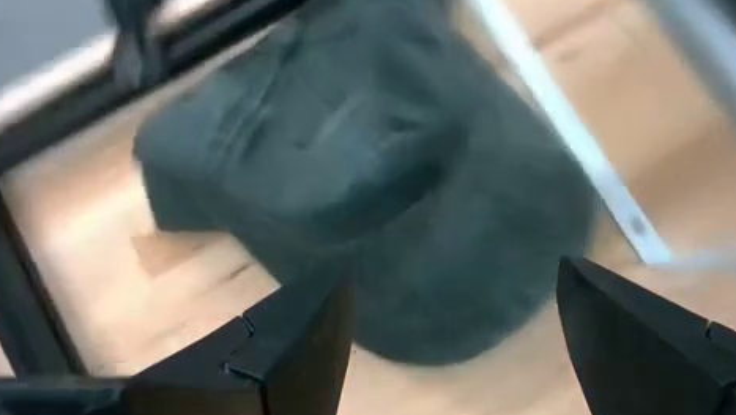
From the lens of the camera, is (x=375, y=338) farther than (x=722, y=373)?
Yes

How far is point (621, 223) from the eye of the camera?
27.7cm

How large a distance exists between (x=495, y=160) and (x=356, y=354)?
12.9 centimetres

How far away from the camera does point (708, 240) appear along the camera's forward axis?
271 millimetres

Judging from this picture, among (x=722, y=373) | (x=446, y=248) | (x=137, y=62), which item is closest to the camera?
(x=722, y=373)

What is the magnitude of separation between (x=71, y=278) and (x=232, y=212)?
113 mm

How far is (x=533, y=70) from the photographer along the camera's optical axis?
29.5 centimetres

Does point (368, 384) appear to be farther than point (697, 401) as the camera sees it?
Yes

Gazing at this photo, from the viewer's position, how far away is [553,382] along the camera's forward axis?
0.884 ft

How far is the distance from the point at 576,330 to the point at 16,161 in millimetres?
329

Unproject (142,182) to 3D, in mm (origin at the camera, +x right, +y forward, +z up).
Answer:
(-128, 301, 15)

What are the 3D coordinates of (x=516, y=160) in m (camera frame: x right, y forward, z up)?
(0.078, 0.262, 0.025)

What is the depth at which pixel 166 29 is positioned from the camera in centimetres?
29.8

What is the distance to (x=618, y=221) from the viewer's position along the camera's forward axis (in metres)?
0.277

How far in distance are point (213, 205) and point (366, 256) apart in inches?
3.44

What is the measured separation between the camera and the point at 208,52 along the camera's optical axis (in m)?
0.308

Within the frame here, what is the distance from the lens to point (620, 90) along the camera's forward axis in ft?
0.949
